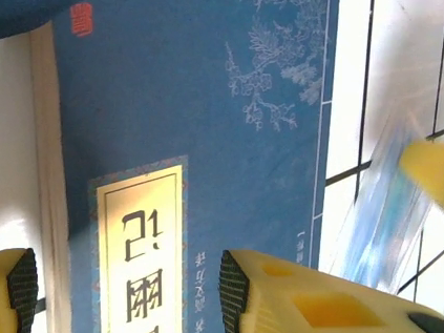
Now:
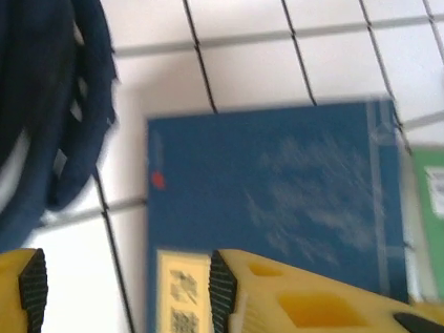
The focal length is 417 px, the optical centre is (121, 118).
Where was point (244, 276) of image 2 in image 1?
on the gripper
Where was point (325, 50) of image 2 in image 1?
out of view
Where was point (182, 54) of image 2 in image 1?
out of view
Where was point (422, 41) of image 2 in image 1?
out of view
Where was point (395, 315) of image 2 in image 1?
on the gripper
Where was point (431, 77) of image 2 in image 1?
out of view
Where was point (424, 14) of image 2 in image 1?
out of view
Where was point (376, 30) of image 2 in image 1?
out of view
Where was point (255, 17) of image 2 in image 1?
out of view
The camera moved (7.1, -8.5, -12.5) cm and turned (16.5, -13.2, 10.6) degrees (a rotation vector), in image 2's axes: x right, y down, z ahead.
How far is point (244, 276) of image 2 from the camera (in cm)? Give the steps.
Same point in image 1: it moves with the camera, so can't triangulate
Depth by eye ≈ 7.6 cm
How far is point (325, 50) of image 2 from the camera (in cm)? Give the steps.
Same point in image 1: out of view, so can't triangulate
Depth by eye ≈ 36.5 cm
